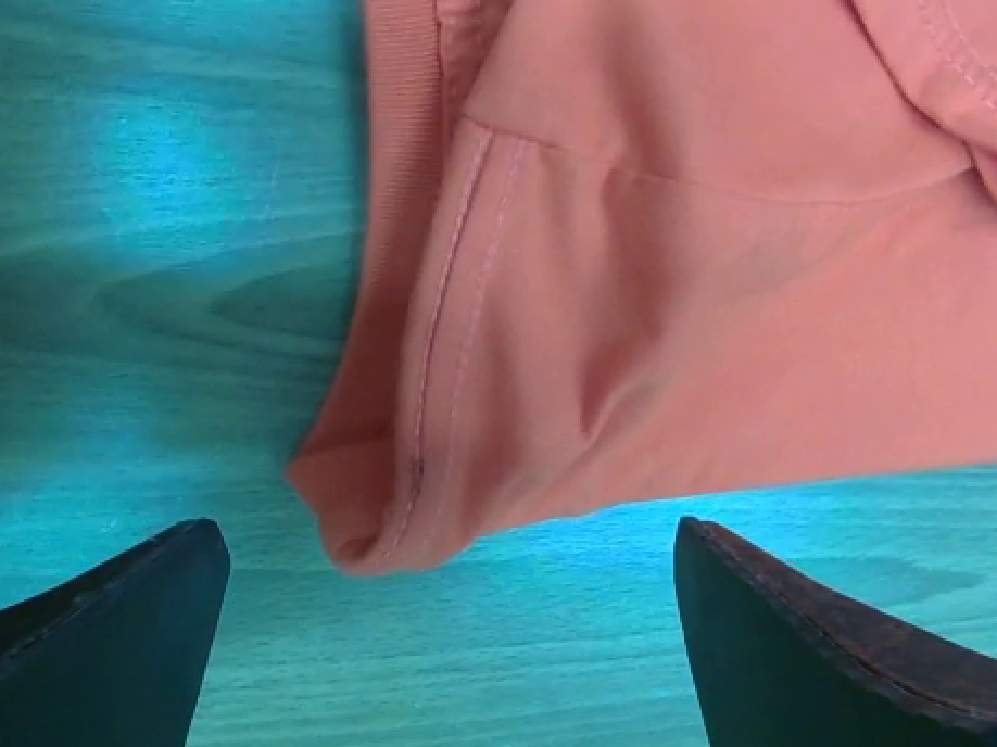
you're the gripper. is the cloth seen at (759, 198) less than 57 mm from your fingertips?
A: No
B: Yes
Answer: A: No
